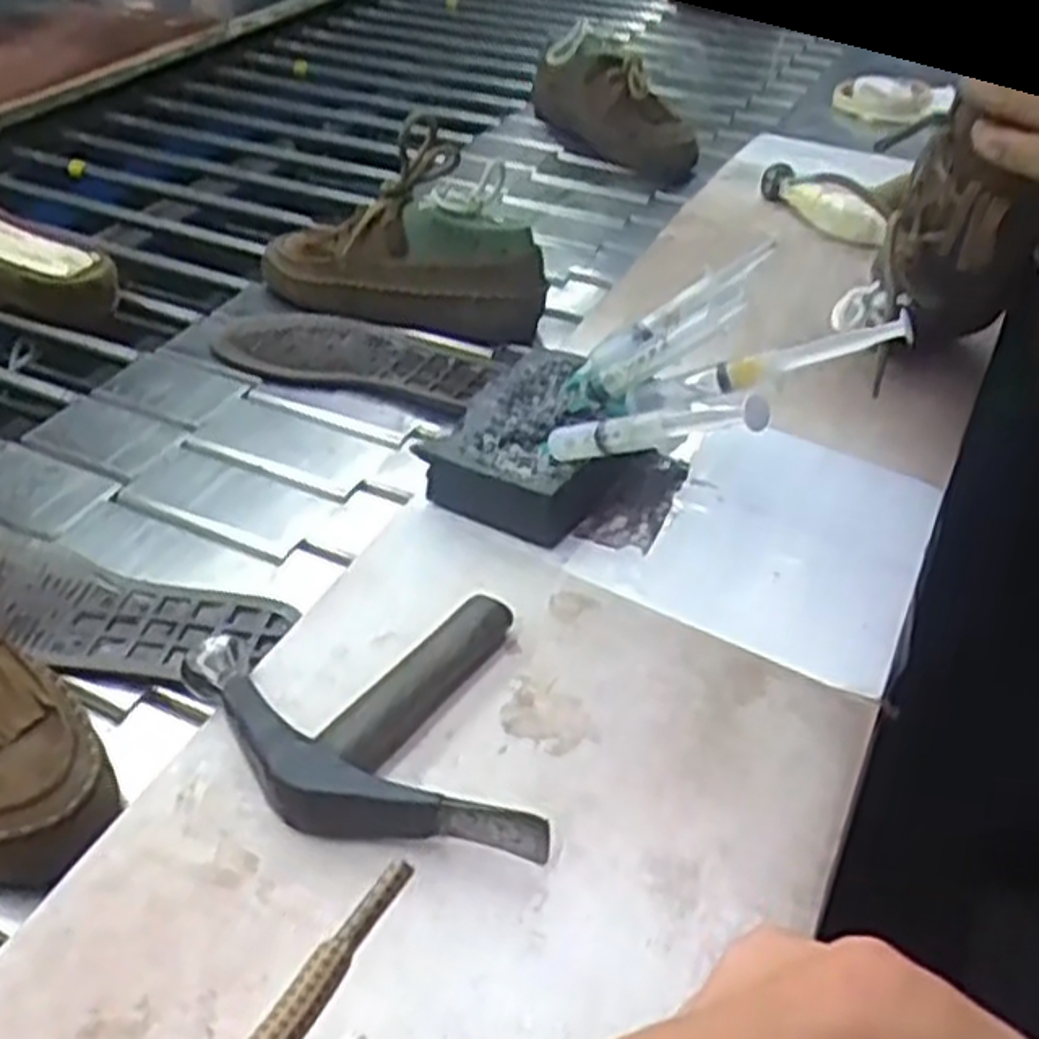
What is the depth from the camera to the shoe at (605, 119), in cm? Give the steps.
Edges: (536, 68), (699, 149)
Physical size across the view ≈ 19.0 cm
Apparent size = √((699 − 536)² + (149 − 68)²) = 182 px
Focal length ≈ 1070 px
Depth = focal length × physical size / apparent size = 1070 × 19.0 / 182 = 111.7 cm
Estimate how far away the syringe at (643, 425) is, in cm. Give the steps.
Edges: (543, 449), (769, 410)
Physical size across the view ≈ 10.3 cm
Apparent size = √((769 − 543)² + (449 − 410)²) = 229 px
Depth = focal length × physical size / apparent size = 1070 × 10.3 / 229 = 48.1 cm
